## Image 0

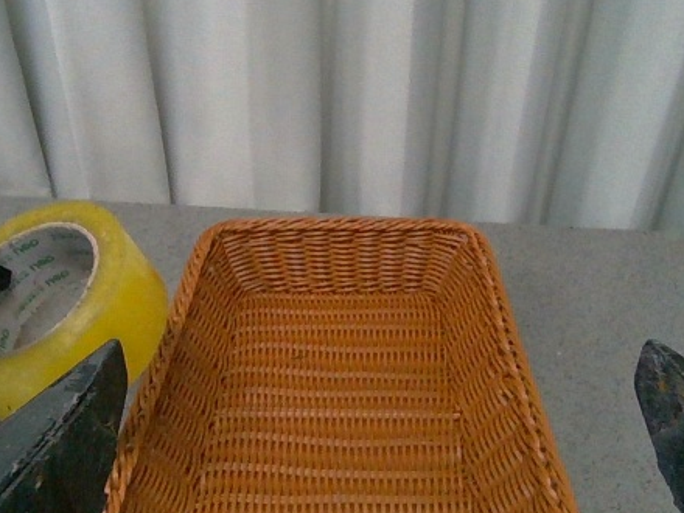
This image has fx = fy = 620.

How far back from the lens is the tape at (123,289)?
30.4 centimetres
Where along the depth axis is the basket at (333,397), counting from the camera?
45.6 centimetres
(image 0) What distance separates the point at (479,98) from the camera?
63.5 centimetres
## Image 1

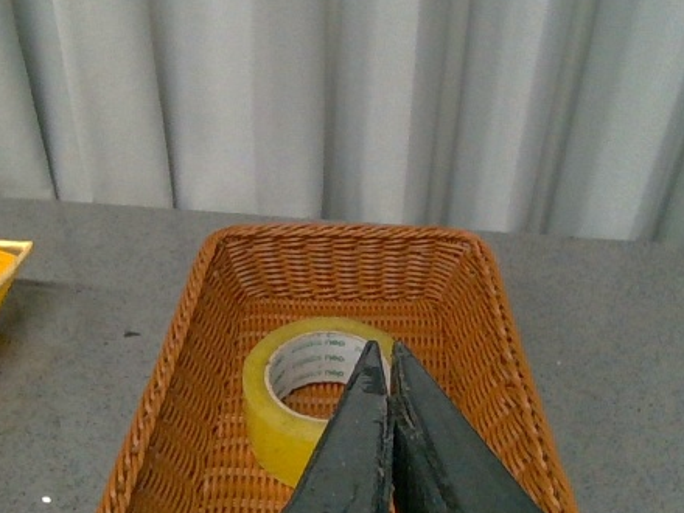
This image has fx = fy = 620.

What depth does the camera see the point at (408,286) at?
56.6 centimetres
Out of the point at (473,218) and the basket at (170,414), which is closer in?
the basket at (170,414)
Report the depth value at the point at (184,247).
65.4 centimetres
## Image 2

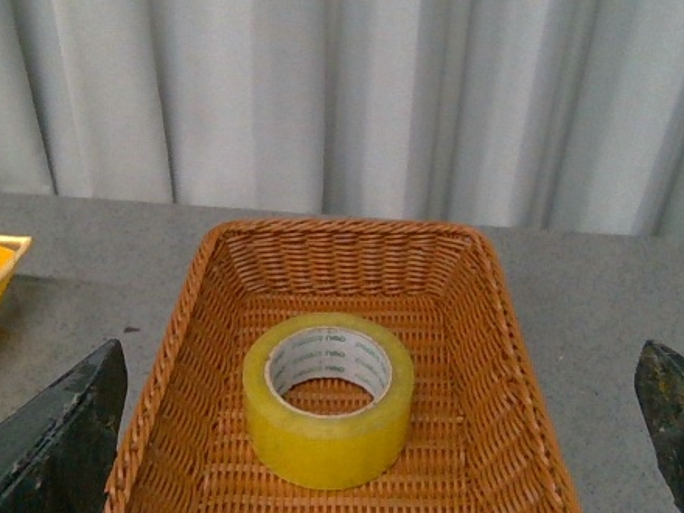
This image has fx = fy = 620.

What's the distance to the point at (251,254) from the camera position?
54.8 centimetres
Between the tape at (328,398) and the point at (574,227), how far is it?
40.2 centimetres
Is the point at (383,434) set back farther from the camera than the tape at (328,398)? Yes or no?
no
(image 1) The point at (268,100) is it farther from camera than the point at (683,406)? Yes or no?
yes
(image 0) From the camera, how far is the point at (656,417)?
9.8 centimetres
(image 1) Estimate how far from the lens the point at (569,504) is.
33.1 centimetres
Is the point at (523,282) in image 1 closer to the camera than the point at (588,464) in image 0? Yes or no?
no
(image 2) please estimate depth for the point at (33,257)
61.6 centimetres
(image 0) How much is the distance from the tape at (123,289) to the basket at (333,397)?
20.2 centimetres
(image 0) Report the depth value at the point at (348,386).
46.8 centimetres
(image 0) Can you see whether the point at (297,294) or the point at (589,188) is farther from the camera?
the point at (589,188)
